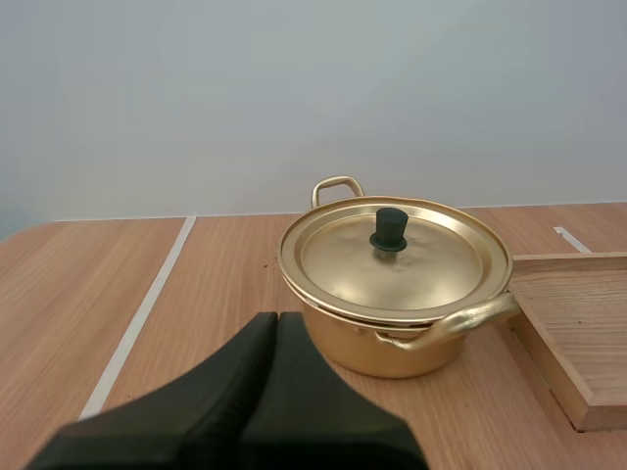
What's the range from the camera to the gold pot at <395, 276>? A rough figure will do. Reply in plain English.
The camera sees the gold pot at <395, 276> at a depth of 25 centimeters.
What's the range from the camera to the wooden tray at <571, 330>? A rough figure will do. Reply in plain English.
The camera sees the wooden tray at <571, 330> at a depth of 29 centimeters.
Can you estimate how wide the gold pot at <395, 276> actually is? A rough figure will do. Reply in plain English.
The gold pot at <395, 276> is approximately 16 centimeters in width.
